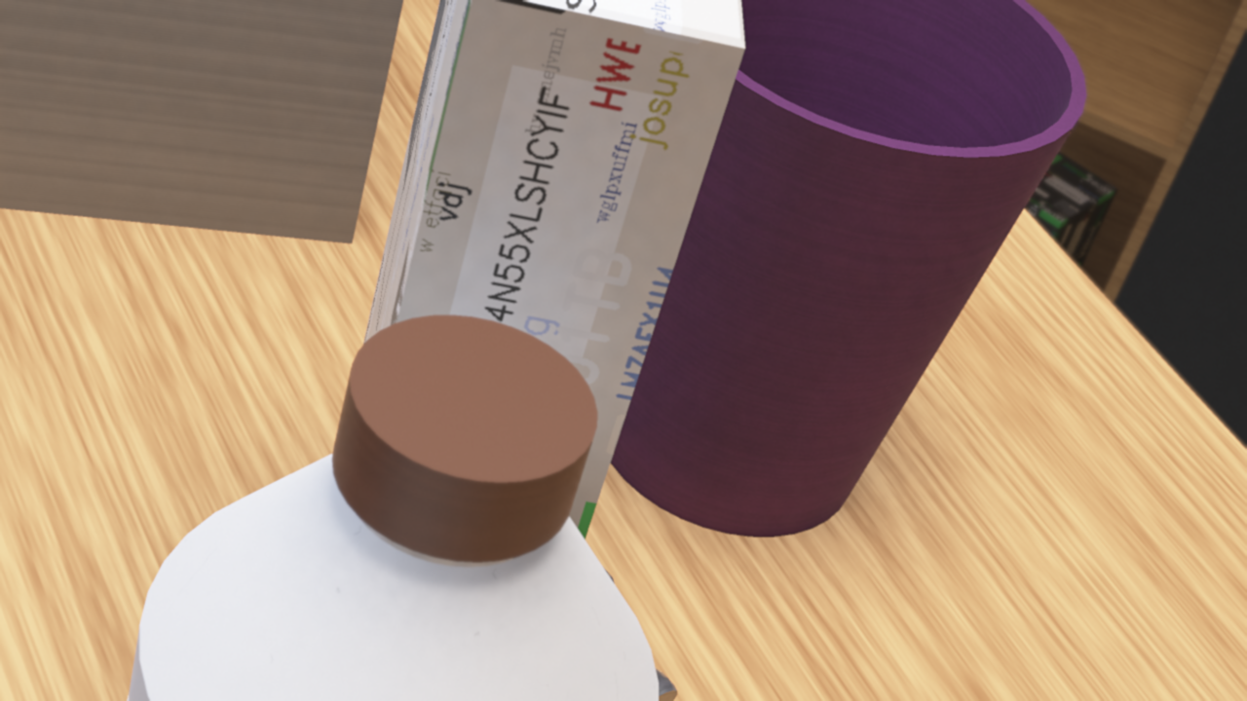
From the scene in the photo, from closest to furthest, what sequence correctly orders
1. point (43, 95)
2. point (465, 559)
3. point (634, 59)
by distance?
point (465, 559) < point (634, 59) < point (43, 95)

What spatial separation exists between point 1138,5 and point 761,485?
123.5 centimetres

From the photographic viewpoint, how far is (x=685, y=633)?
45.5 centimetres

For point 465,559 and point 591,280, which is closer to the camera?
point 465,559

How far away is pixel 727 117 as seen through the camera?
416mm

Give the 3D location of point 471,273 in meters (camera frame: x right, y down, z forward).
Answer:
(-0.021, -0.011, 0.306)

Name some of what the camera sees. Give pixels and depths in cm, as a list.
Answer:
- cup [837,245]: 42.2 cm

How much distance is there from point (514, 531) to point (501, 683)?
0.067 feet

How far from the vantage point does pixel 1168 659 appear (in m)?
0.486

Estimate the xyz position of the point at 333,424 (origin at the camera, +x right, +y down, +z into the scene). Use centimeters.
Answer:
(-6.3, 1.6, 47.8)

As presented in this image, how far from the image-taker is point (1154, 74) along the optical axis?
1.543 metres

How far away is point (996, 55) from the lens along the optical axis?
18.42 inches

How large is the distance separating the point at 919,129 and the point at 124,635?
201 millimetres

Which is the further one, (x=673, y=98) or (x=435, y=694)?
(x=673, y=98)

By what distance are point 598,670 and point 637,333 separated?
0.055m

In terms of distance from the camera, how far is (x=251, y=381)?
483 mm

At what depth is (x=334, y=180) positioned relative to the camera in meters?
0.517

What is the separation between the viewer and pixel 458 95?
288 millimetres
